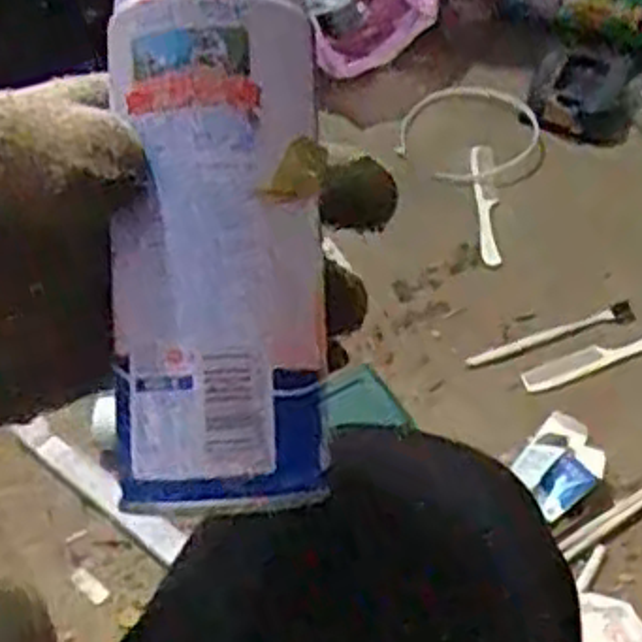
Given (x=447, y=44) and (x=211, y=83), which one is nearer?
(x=211, y=83)

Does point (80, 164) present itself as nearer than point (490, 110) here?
Yes

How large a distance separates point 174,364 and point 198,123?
58 mm

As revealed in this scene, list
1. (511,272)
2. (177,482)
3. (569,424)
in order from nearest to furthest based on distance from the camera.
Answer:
1. (177,482)
2. (569,424)
3. (511,272)

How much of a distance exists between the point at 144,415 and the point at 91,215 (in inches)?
1.99

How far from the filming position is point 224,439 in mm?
253

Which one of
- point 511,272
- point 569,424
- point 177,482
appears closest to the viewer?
point 177,482

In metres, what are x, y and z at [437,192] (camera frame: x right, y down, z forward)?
(0.109, -0.120, 0.982)

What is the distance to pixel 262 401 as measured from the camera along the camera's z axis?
257 mm

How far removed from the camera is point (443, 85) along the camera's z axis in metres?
1.013

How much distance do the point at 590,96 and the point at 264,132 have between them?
825 mm

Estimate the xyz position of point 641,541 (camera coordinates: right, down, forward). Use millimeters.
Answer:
(250, 172, 812)

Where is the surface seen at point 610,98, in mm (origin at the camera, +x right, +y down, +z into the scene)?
(285, -219, 1021)

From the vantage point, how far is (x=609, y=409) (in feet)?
2.939

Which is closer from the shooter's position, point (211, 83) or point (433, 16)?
point (211, 83)

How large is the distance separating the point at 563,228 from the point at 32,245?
78.0cm

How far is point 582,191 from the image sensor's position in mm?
1000

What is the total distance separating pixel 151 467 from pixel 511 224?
0.774 m

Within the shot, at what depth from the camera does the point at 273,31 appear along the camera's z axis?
0.260m

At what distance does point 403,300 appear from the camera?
0.922 m

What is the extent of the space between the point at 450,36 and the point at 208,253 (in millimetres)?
802

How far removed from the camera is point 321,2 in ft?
3.163

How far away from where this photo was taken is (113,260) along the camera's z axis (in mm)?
270
